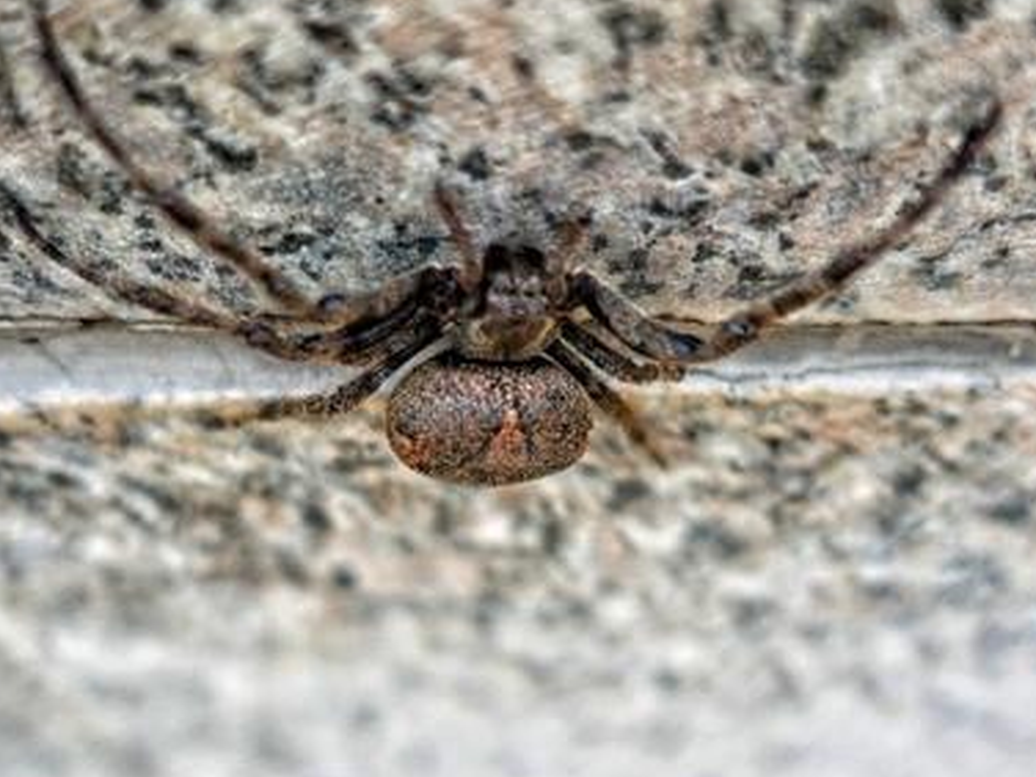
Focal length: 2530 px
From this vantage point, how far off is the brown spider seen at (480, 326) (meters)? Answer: Roughly 0.111 meters.
